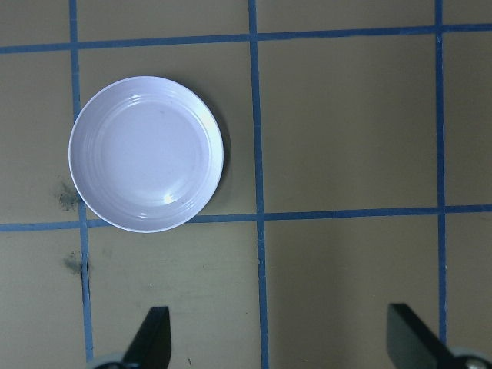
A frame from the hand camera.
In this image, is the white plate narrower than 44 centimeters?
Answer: Yes.
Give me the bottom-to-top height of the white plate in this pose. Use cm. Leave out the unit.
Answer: 2.1
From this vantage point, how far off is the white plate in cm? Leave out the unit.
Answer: 47.5
